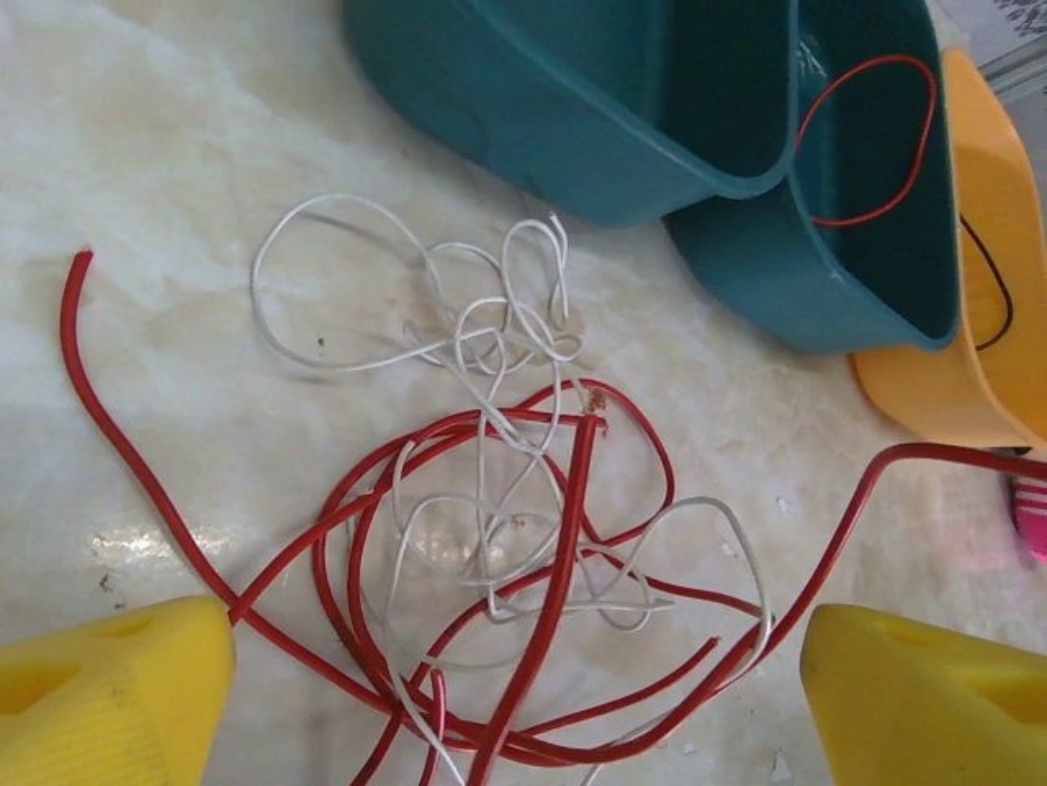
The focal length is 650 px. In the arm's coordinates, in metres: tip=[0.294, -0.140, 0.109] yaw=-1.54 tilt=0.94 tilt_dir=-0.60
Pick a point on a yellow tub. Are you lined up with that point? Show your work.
Yellow tub: at (961, 393)
Spot straight below the gripper: (285, 603)
Error right in the image ~ 0.323 m
Error up in the image ~ 0.097 m
Image right, in the arm's axes = (cos(yaw), sin(yaw)) = (cos(-1.54), sin(-1.54)) = (0.031, -1.000)
Image up, in the arm's axes = (-sin(yaw), cos(yaw)) = (1.000, 0.031)
Move = error right * image right + error up * image up = 0.323 * (0.031, -1.000) + 0.097 * (1.000, 0.031) = (0.107, -0.320) m
New position = tip + move = (0.294, -0.140) + (0.107, -0.320) = (0.401, -0.460) m
Length of the move = sqrt(0.107**2 + (-0.320)**2) = 0.337 m
Lined up (within 0.02 m)? 0.337 >= 0.02, so no
